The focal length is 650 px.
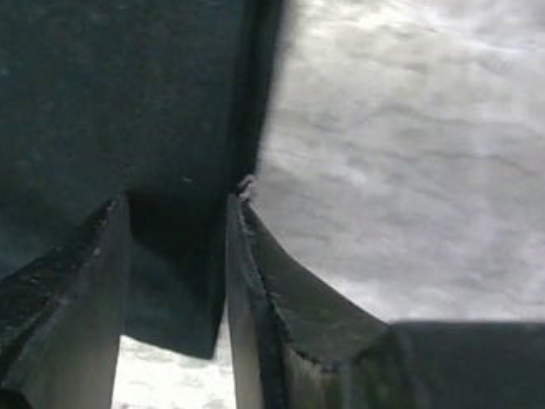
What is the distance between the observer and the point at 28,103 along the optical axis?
152 mm

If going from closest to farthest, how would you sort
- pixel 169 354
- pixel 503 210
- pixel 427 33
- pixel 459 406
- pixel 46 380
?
pixel 459 406
pixel 46 380
pixel 427 33
pixel 503 210
pixel 169 354

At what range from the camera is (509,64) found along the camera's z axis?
14.5cm

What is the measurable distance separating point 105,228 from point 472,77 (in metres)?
0.087

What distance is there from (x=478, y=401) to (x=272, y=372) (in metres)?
0.031

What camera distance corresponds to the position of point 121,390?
20.0cm

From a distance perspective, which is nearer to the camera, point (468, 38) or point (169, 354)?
point (468, 38)

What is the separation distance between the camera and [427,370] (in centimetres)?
3.5

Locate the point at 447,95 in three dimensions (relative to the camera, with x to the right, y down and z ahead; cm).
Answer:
(3.9, -2.5, 14.9)

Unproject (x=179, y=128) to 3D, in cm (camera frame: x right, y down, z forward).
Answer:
(-2.3, -1.8, 15.3)

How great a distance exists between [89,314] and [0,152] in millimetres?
76

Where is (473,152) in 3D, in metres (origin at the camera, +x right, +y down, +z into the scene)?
(0.047, -0.012, 0.156)

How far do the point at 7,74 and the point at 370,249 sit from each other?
0.332 feet

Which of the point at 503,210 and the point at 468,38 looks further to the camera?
the point at 503,210

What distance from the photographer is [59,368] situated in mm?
83

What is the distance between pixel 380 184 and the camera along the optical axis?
0.161 m

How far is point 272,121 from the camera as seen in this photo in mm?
154

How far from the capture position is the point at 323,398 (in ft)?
0.161

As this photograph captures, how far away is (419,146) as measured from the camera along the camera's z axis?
0.156 m

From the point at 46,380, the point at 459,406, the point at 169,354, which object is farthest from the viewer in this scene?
the point at 169,354

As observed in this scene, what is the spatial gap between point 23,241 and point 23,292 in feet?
0.287

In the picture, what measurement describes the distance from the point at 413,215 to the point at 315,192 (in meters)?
0.025

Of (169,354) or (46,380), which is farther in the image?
(169,354)
